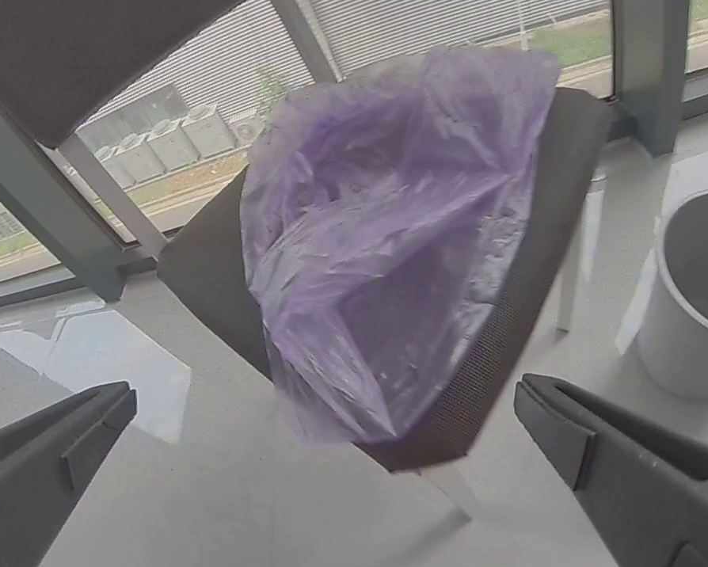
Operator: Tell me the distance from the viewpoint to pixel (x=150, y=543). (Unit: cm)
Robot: 67.1 cm.
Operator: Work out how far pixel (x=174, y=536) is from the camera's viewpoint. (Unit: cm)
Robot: I'd estimate 67.0 cm.
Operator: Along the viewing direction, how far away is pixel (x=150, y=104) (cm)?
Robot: I'd say 79.9 cm.
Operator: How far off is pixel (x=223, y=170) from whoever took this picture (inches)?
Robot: Somewhere near 37.9 in.
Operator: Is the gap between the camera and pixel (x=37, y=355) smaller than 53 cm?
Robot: No
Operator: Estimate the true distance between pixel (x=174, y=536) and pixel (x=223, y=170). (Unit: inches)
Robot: The distance is about 31.6 in.
